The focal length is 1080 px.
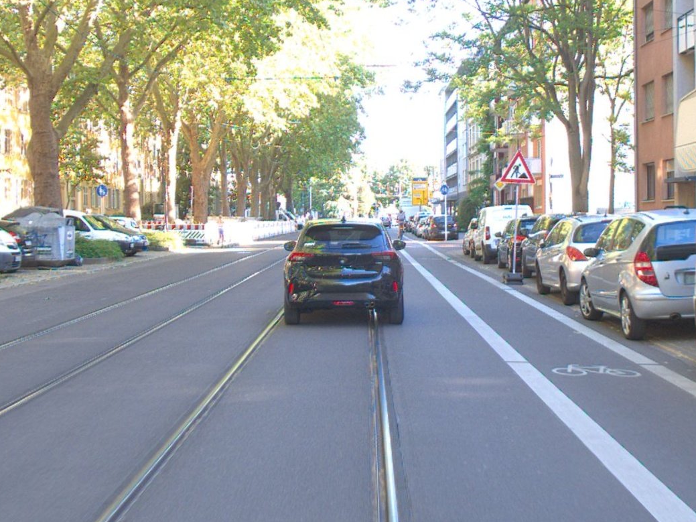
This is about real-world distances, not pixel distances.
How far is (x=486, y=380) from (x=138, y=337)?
5682mm

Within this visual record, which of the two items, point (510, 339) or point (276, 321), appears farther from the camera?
point (276, 321)

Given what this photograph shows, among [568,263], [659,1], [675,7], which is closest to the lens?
[568,263]

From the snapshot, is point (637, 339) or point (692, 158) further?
point (637, 339)

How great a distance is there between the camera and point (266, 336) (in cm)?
1405

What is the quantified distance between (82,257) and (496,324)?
22.7 metres

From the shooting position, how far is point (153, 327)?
15140 mm

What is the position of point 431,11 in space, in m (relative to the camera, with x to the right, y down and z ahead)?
(3.61, -10.34, 46.45)

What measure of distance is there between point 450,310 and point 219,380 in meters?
7.68

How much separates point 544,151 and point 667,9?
25.3 metres

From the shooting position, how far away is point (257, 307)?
59.0 ft

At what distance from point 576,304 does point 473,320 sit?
3.87 metres

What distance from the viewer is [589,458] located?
6957mm

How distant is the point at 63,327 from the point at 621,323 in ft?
26.2

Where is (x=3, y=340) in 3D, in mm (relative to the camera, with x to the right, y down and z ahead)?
(-4347, 943, 13885)

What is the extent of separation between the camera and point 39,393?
9724 mm

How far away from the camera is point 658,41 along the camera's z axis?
1532 inches

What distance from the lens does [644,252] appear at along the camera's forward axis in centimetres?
1374

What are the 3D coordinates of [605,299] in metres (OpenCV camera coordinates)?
(3.74, 0.54, 15.61)

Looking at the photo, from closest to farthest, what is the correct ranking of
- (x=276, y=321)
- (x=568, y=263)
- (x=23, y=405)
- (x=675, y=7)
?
(x=23, y=405), (x=276, y=321), (x=568, y=263), (x=675, y=7)

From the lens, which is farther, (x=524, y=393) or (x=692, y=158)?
(x=692, y=158)

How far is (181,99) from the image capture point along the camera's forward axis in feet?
195

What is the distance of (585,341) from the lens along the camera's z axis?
13.3 metres
